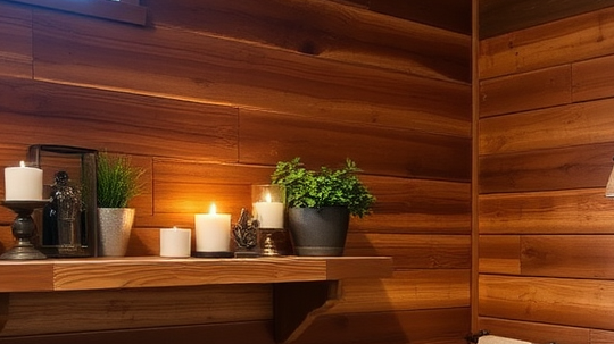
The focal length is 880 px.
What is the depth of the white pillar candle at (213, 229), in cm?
213.3
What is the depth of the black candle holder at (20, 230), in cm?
180.5
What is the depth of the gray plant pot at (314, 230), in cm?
227.9
